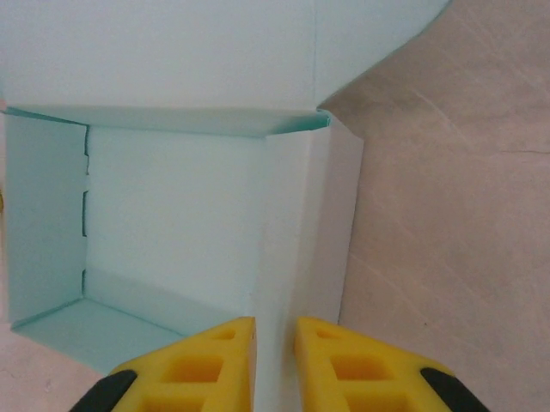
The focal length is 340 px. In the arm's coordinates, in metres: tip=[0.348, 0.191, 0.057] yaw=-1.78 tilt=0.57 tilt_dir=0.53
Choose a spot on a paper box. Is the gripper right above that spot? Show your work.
Paper box: pixel (180, 184)
Spot straight below the gripper: (280, 330)
Offset right in the picture ≈ -0.066 m
Offset up in the picture ≈ 0.043 m
Picture right, in the arm's axes = (cos(yaw), sin(yaw)) = (cos(-1.78), sin(-1.78)) = (-0.208, -0.978)
Picture up, in the arm's axes = (-sin(yaw), cos(yaw)) = (0.978, -0.208)
Move = offset right · picture right + offset up · picture up = -0.066 · (-0.208, -0.978) + 0.043 · (0.978, -0.208) = (0.056, 0.056) m
New position = tip + move = (0.348, 0.191) + (0.056, 0.056) = (0.404, 0.247) m
Distance to move = √(0.056² + 0.056²) = 0.079 m
Lined up (within 0.02 m)? 0.079 ≥ 0.02, so no
